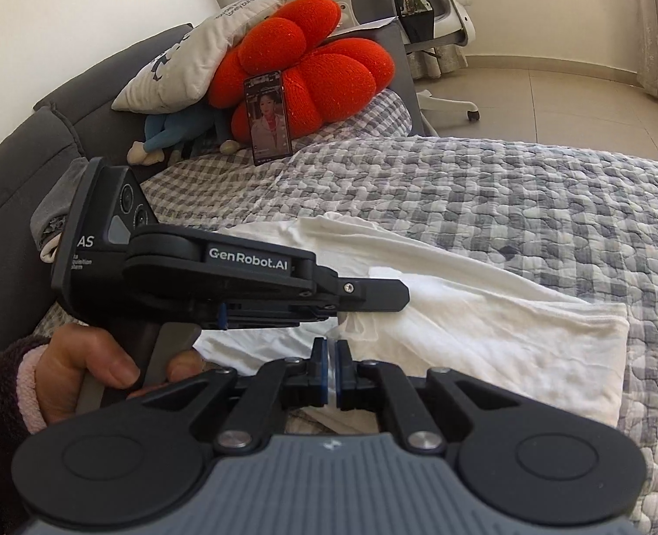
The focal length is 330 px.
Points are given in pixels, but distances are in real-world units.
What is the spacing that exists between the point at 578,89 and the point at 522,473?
2.051m

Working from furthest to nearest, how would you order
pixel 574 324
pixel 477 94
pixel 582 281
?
1. pixel 477 94
2. pixel 582 281
3. pixel 574 324

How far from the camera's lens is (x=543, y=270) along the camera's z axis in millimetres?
215

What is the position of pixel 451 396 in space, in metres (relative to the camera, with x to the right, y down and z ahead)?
(0.030, 0.032, 0.071)

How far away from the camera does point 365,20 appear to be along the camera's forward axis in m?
0.810

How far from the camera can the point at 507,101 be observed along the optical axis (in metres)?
1.268

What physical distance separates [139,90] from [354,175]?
2.019ft

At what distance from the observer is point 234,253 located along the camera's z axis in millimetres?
131

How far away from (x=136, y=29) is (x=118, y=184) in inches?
48.40

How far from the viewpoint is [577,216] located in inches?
9.22

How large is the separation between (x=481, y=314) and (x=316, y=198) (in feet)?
0.845

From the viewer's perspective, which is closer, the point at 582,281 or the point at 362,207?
the point at 582,281

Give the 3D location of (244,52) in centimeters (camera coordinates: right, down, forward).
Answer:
(-15.7, -40.0, 49.3)

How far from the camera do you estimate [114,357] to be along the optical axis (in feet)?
0.418

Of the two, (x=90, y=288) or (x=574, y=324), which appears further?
(x=574, y=324)

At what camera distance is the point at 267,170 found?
509 millimetres

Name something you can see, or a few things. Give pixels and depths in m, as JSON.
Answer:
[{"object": "office chair", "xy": [440, 16], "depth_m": 0.803}, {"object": "white garment", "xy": [493, 335], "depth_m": 0.192}, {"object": "propped phone", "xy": [267, 117], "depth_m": 0.508}, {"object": "grey pillow", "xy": [195, 51], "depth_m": 0.514}, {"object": "red knotted cushion", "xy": [301, 78], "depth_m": 0.510}]

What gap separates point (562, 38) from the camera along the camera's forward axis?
1219mm
